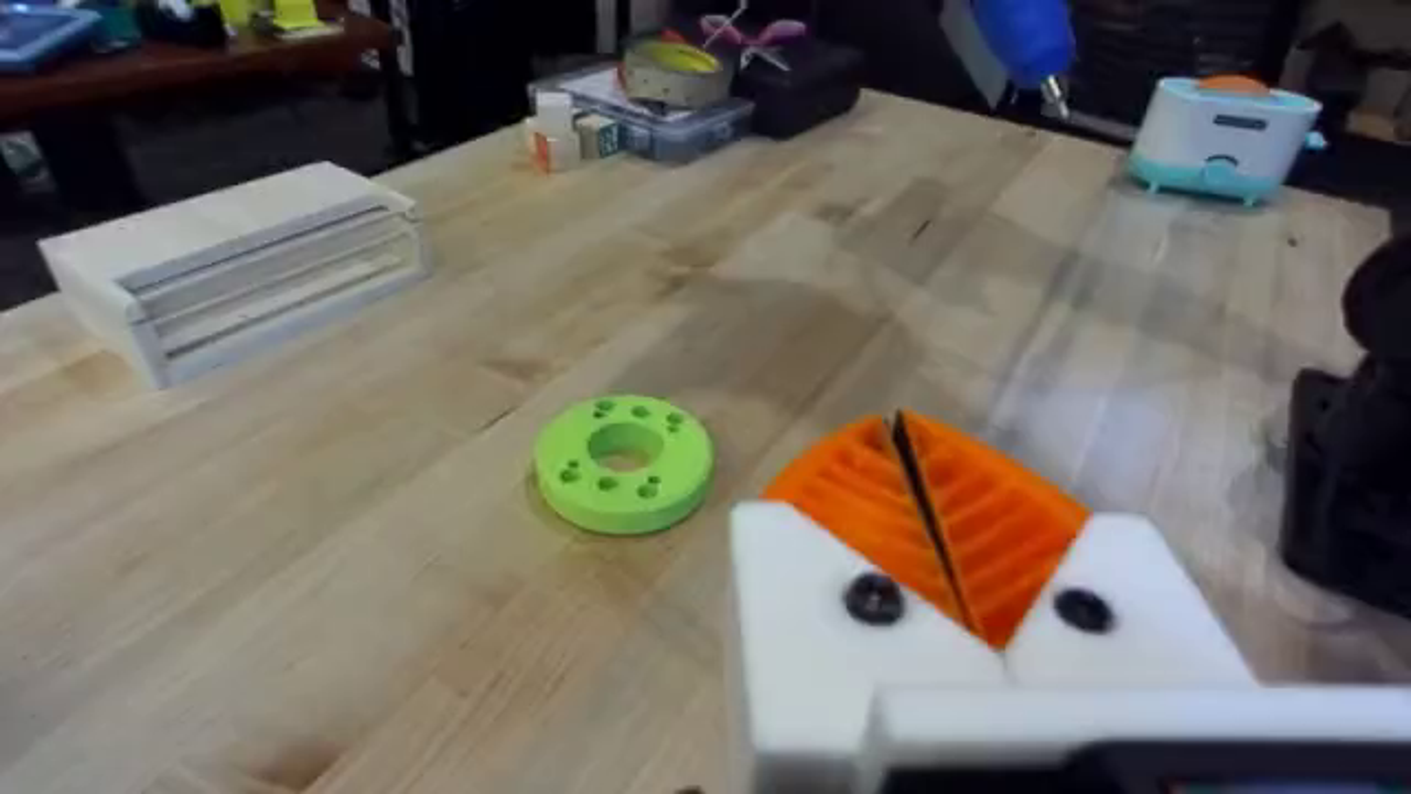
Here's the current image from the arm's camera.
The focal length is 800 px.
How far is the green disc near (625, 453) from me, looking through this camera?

approx. 16.4 inches

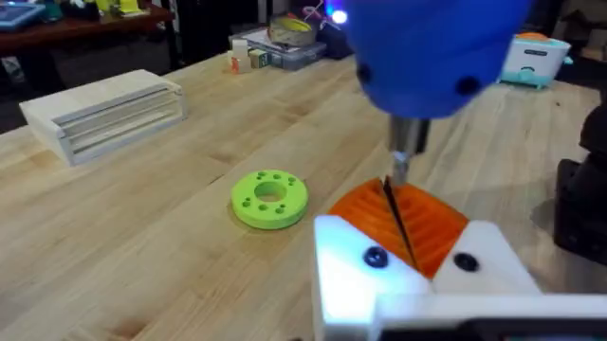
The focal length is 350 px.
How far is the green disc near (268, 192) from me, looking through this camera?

approx. 16.5 inches

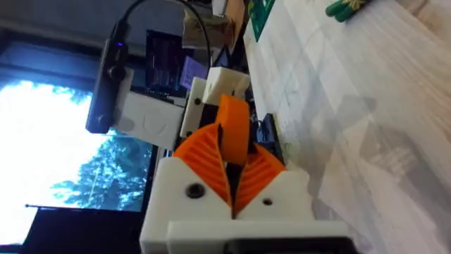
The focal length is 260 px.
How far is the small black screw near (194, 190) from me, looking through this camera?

approx. 5.6 inches

